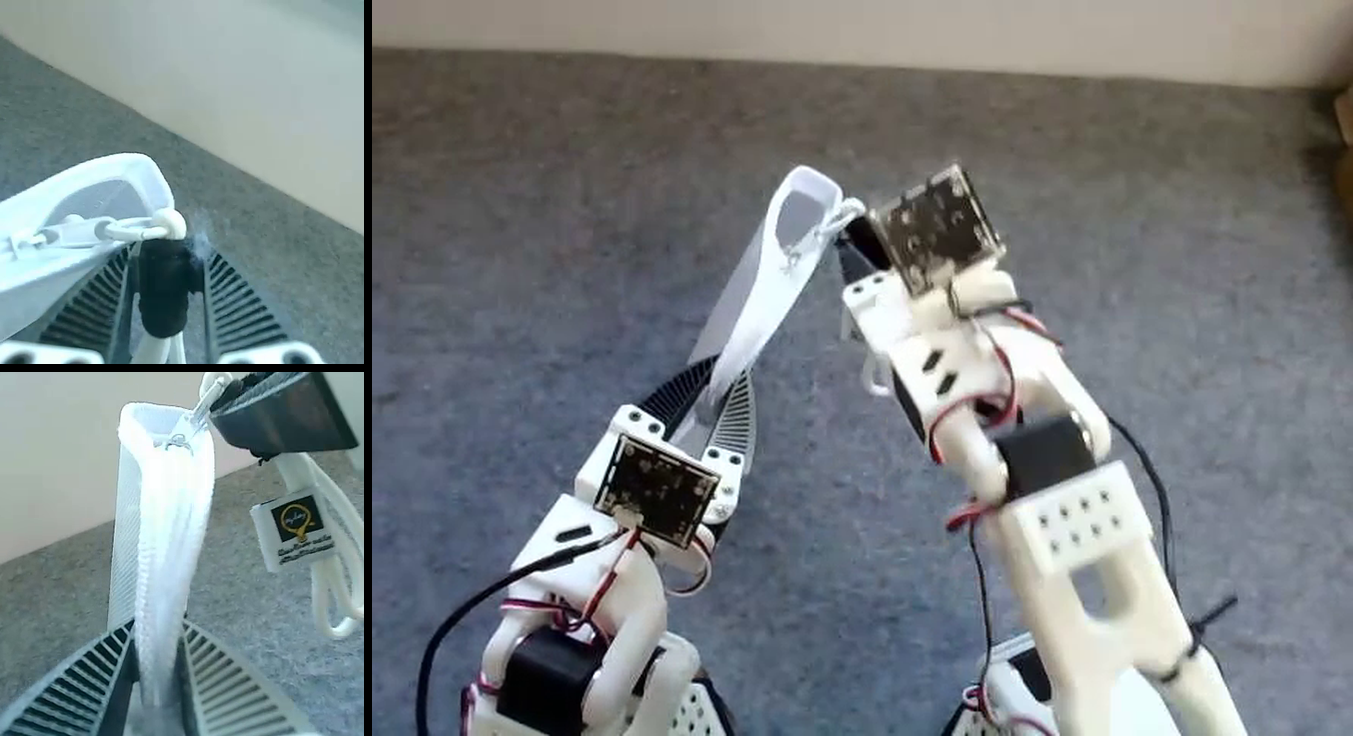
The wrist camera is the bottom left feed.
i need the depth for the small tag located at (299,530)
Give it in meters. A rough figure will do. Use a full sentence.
The distance between the lens and the small tag located at (299,530) is 0.17m.
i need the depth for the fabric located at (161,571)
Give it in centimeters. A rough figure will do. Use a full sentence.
The distance from the camera to the fabric located at (161,571) is 12cm.
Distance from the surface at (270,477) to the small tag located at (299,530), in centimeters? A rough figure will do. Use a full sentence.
Measured point to point, the small tag located at (299,530) and the surface at (270,477) are 36cm apart.
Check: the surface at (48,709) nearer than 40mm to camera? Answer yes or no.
No
